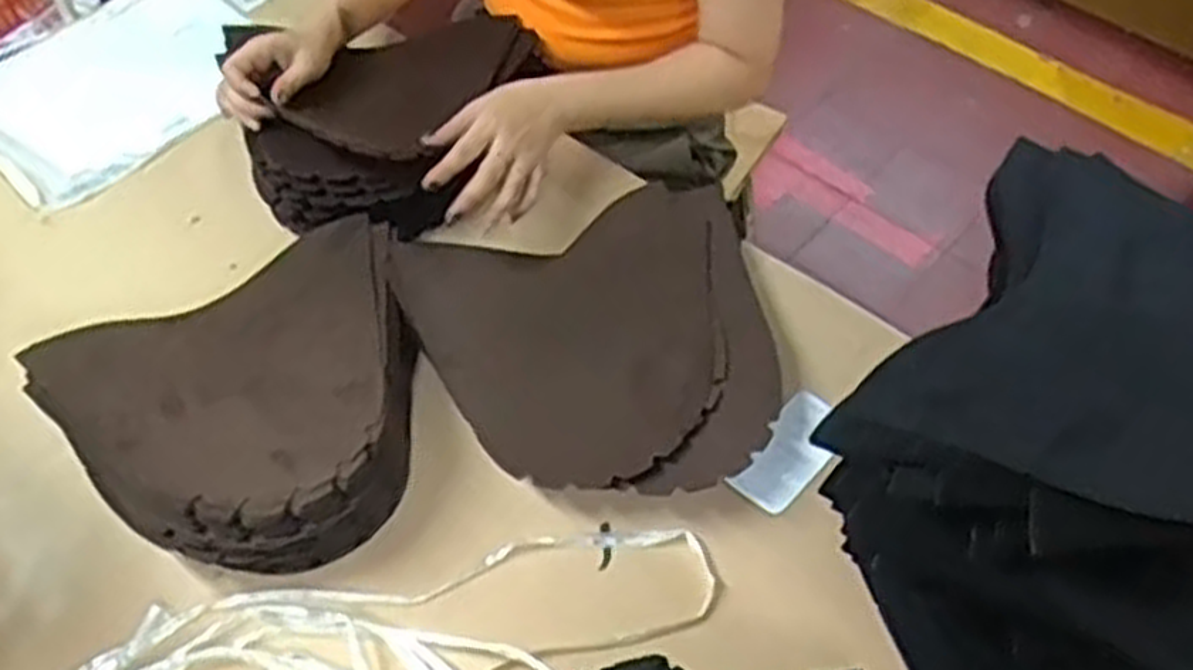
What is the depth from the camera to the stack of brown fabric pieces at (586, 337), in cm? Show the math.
Edge pixels: (416, 332), (773, 335)
Real span across the line of sight ≈ 27.3 cm
Apparent span = √((773 − 416)² + (335 − 332)²) = 357 px
Focal length ≈ 1090 px
Distance from the camera = focal length × real span / apparent span = 1090 × 27.3 / 357 = 83.4 cm
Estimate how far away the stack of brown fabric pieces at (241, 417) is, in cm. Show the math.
Edge pixels: (23, 387), (390, 238)
Real span across the line of sight ≈ 28.5 cm
Apparent span = √((390 − 23)² + (387 − 238)²) = 396 px
Distance from the camera = focal length × real span / apparent span = 1090 × 28.5 / 396 = 78.4 cm
